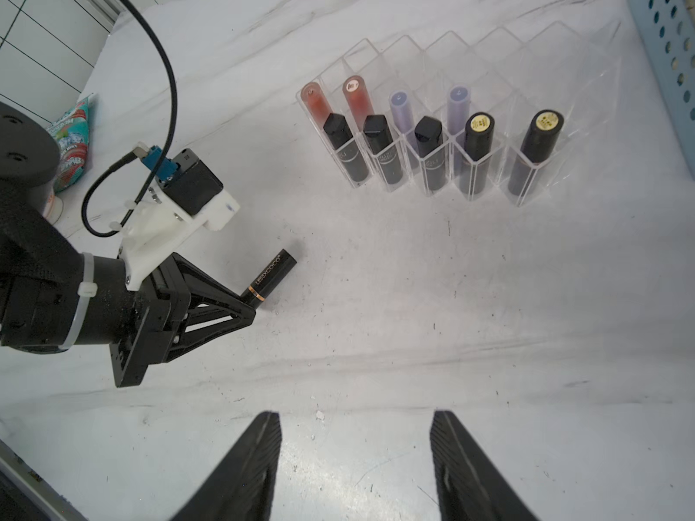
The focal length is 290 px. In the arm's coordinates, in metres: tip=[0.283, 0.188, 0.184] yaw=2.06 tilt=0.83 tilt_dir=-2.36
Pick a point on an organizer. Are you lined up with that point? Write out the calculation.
Organizer: pixel (556, 71)
Spot straight below the gripper: (415, 389)
Offset right in the image ≈ 0.151 m
Offset up in the image ≈ 0.271 m
Image right, in the arm's axes = (cos(yaw), sin(yaw)) = (cos(2.06), sin(2.06)) = (-0.470, 0.883)
Image up, in the arm's axes = (-sin(yaw), cos(yaw)) = (-0.883, -0.470)
Move = offset right × image right + offset up × image up = 0.151 × (-0.470, 0.883) + 0.271 × (-0.883, -0.470) = (-0.310, 0.006) m
Target = tip + move = (0.283, 0.188) + (-0.310, 0.006) = (-0.027, 0.194) m
Length of the move = √((-0.310)² + 0.006²) = 0.310 m
Lined up (within 0.02 m)? 0.310 ≥ 0.02, so no
